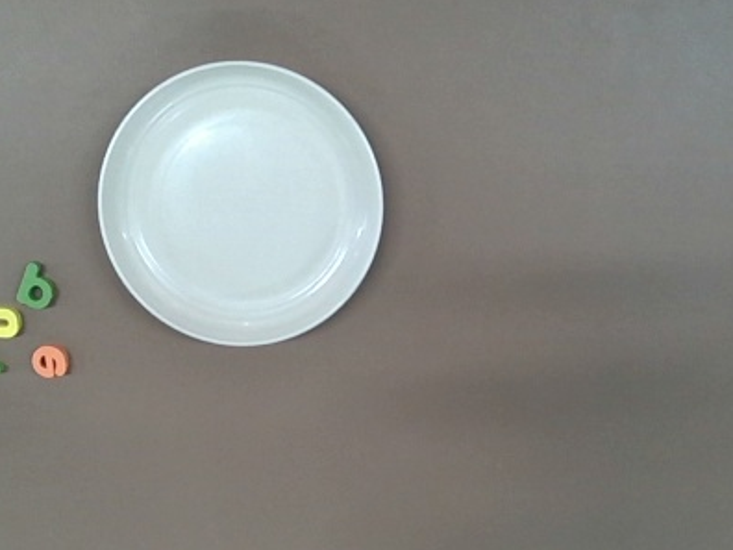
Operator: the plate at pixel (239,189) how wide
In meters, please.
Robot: Approximately 0.197 meters
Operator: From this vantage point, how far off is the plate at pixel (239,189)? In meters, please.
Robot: Approximately 0.517 meters
